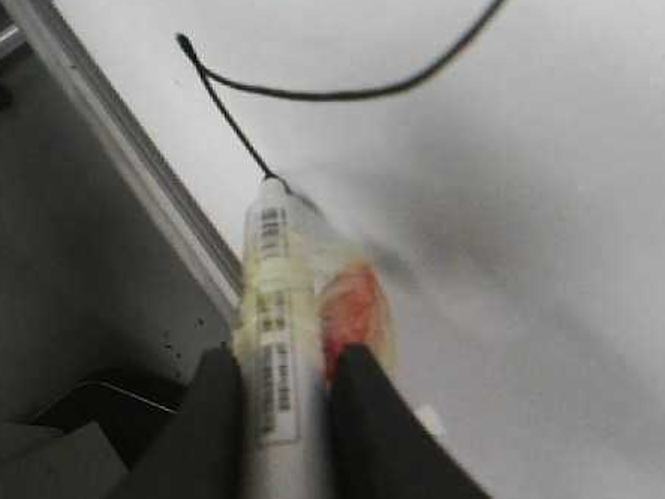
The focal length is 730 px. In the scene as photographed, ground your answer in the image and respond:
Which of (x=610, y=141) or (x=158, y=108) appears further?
(x=158, y=108)

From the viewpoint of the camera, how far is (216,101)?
194 millimetres

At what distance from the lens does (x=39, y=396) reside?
3.703ft

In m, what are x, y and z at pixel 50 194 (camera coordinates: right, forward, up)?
(-0.469, 1.196, 0.092)

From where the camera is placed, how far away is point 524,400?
0.558 feet

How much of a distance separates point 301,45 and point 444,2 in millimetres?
38

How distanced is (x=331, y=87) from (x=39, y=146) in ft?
3.826

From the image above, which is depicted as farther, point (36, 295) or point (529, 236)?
point (36, 295)

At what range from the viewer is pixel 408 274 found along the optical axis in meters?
0.177

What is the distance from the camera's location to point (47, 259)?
1175 millimetres

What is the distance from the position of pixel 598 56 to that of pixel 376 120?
50 millimetres

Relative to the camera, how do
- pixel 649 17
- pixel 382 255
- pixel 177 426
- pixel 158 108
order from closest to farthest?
pixel 177 426, pixel 649 17, pixel 382 255, pixel 158 108

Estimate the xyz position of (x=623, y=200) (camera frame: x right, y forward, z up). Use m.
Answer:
(0.051, 0.133, 0.009)

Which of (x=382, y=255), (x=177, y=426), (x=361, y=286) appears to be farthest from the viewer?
(x=382, y=255)

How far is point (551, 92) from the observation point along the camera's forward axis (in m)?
0.134

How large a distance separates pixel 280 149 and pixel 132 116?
6.8 centimetres

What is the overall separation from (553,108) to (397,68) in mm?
34

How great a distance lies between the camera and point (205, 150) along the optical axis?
208mm

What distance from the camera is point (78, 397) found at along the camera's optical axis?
106.0 cm

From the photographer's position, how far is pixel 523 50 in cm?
13.4

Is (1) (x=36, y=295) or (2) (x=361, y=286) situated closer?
(2) (x=361, y=286)

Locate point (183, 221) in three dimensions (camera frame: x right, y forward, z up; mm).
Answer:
(-46, 223, 9)
